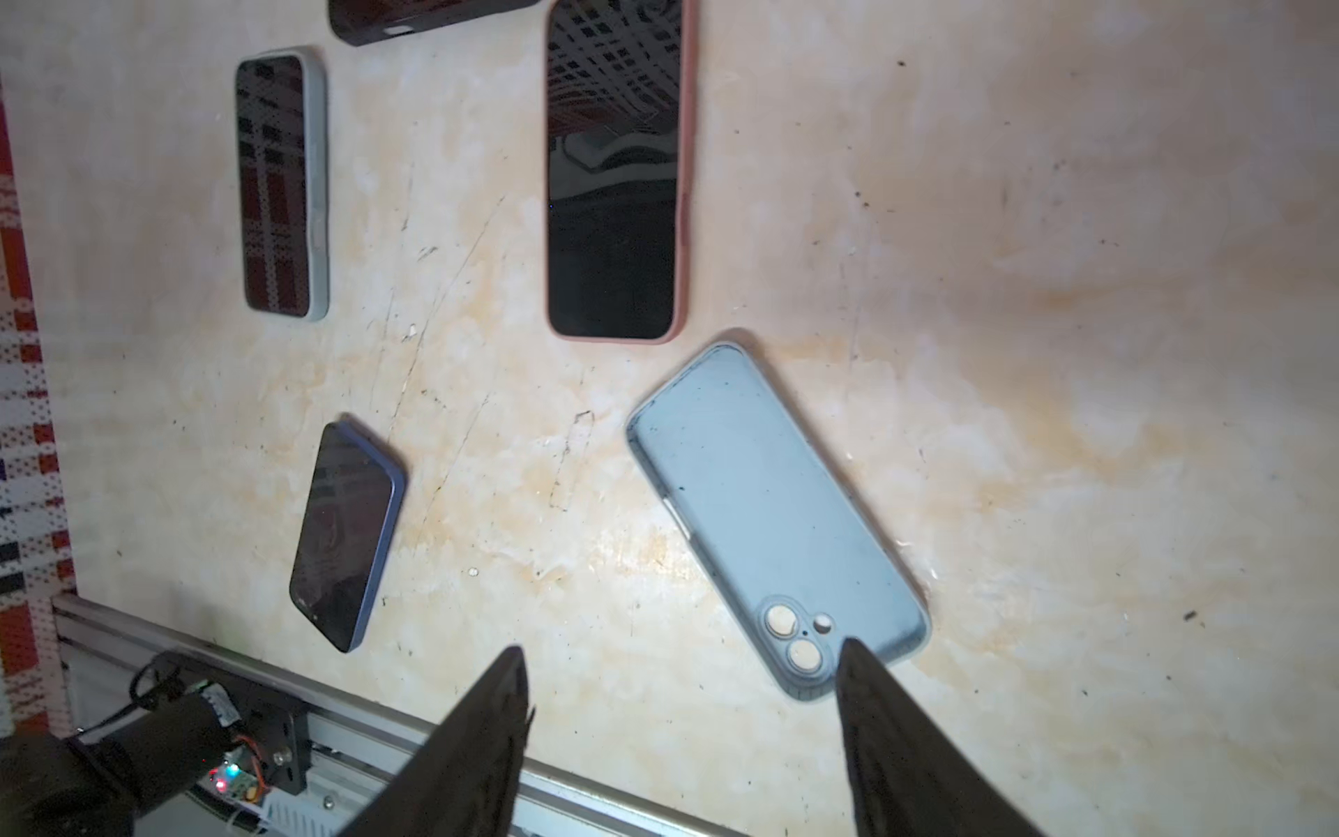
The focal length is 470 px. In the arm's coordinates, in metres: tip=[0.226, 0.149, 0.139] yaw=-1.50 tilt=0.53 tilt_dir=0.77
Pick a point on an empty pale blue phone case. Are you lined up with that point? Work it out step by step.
Empty pale blue phone case: pixel (775, 522)
Going straight down, the gripper lands at: (772, 507)
Gap right in the image ≈ 0.001 m
Gap up in the image ≈ -0.007 m
Image right, in the arm's axes = (cos(yaw), sin(yaw)) = (cos(-1.50), sin(-1.50)) = (0.071, -0.997)
Image up, in the arm's axes = (-sin(yaw), cos(yaw)) = (0.997, 0.071)
Move = gap right × image right + gap up × image up = 0.001 × (0.071, -0.997) + (-0.007) × (0.997, 0.071) = (-0.007, -0.001) m
Target = tip + move = (0.226, 0.149) + (-0.007, -0.001) = (0.219, 0.148) m
Distance to move = √((-0.007)² + (-0.001)²) = 0.007 m
Lined up (within 0.02 m)? 0.007 < 0.02, so yes
